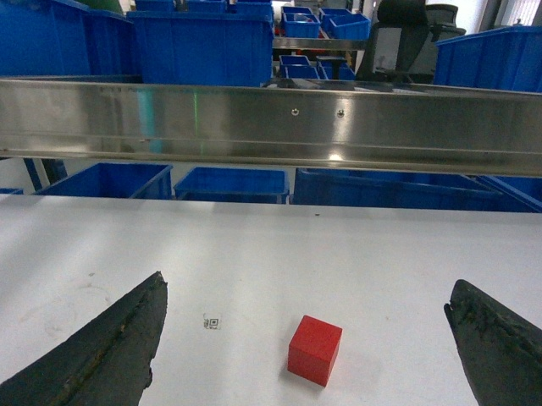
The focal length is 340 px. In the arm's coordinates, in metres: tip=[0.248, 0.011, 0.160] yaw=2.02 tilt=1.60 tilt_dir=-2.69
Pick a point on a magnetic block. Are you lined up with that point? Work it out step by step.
Magnetic block: pixel (315, 348)
Spot straight below the gripper: below the picture
Gap right in the picture ~ 0.024 m
Gap up in the picture ~ 0.109 m
Picture right, in the arm's axes = (cos(yaw), sin(yaw)) = (cos(2.02), sin(2.02)) = (-0.434, 0.901)
Picture up, in the arm's axes = (-sin(yaw), cos(yaw)) = (-0.901, -0.434)
Move = gap right * picture right + gap up * picture up = 0.024 * (-0.434, 0.901) + 0.109 * (-0.901, -0.434) = (-0.109, -0.026) m
New position = tip + move = (0.248, 0.011) + (-0.109, -0.026) = (0.139, -0.015) m
Distance to move = sqrt((-0.109)**2 + (-0.026)**2) = 0.112 m
Lined up (within 0.02 m)? 0.112 >= 0.02, so no
